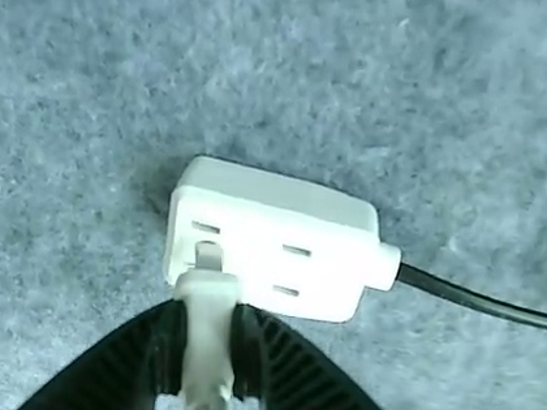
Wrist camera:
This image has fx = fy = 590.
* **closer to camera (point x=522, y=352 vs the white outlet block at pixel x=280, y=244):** The white outlet block at pixel x=280, y=244.
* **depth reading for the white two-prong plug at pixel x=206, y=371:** 0.119 meters.
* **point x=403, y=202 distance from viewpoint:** 0.153 meters.
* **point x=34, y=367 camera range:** 0.180 meters.
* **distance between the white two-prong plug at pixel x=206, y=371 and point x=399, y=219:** 0.066 meters.
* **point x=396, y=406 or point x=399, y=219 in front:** Point x=399, y=219.
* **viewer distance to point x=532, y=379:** 0.176 meters.
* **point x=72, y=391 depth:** 0.096 meters.
